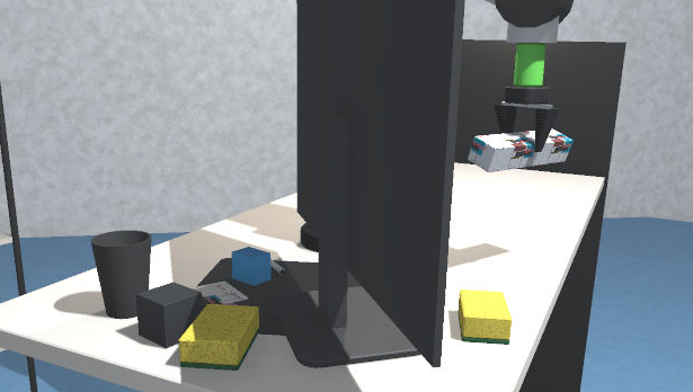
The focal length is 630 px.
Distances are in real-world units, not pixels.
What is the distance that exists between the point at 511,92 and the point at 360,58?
354mm

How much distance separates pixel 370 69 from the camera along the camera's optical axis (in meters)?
0.690

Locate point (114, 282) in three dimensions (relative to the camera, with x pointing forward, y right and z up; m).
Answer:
(0.839, -0.310, -0.115)

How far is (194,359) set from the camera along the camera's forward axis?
2.374 feet

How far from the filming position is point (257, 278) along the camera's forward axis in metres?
0.987

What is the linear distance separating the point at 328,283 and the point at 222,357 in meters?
0.164

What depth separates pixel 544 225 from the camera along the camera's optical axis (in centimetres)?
137.3

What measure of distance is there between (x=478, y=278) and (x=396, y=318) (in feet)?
1.406

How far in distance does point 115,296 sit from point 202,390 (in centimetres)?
23.6

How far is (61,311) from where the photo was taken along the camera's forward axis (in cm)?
87.8

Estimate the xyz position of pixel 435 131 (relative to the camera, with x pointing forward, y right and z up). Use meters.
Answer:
(0.534, 0.076, 0.055)

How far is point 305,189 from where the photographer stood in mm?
1021

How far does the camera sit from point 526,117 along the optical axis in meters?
2.014

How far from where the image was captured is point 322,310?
2.748 feet

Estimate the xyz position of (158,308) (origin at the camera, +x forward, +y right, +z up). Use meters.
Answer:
(0.768, -0.231, -0.138)

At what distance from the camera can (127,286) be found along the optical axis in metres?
0.844

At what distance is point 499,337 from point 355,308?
0.670ft

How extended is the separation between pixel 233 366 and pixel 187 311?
4.39 inches
